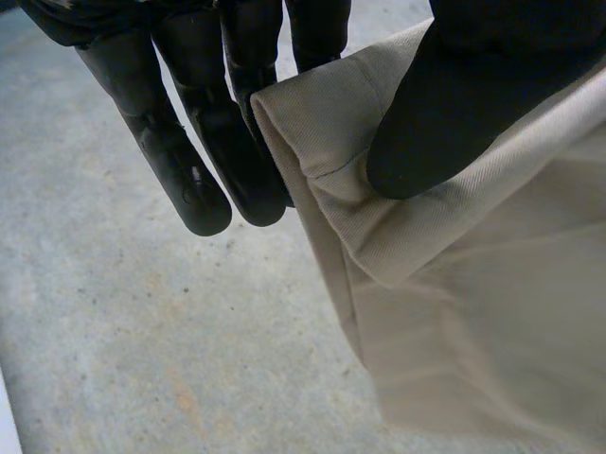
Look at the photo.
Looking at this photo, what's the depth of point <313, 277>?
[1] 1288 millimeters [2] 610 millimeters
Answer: 2
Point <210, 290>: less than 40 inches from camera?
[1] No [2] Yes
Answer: 2
